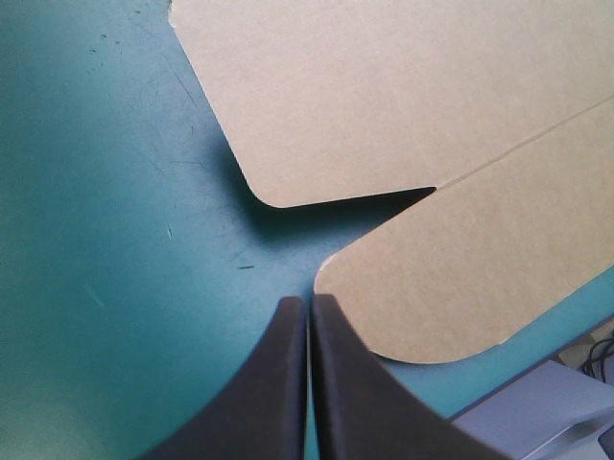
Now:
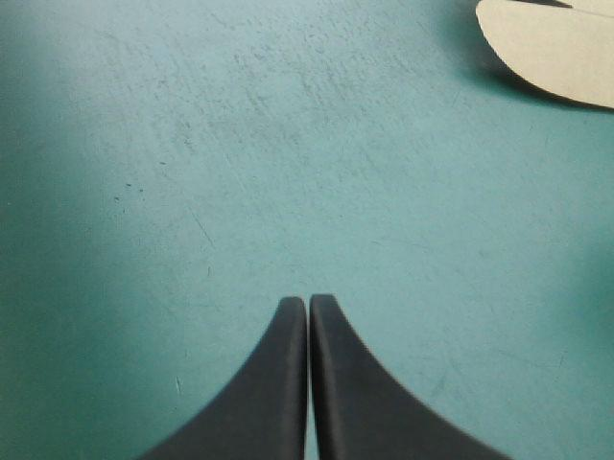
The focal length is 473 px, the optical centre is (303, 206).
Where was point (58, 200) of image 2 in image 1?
[33, 51]
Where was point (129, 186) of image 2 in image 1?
[104, 37]
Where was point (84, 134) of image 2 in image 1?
out of view
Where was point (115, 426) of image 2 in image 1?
[116, 264]
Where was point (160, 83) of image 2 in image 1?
out of view
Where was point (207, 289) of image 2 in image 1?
[191, 147]
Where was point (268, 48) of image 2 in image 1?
out of view
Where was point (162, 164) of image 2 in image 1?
[137, 13]
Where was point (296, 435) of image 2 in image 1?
on the gripper
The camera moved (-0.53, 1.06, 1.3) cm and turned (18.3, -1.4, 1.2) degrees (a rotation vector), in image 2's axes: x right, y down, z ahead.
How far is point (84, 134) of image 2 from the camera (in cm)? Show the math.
In image 1: out of view, so can't triangulate
Depth by eye: about 36.9 cm
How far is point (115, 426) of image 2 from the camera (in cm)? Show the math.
In image 1: (116, 264)
Lens distortion: small
Without the rotation = (116, 264) rotated by (-18.3, 1.4, -1.2) degrees = (115, 432)
Shift in y = 432 - 426 = 6 px, too small to triangulate
Depth by eye: about 24.8 cm
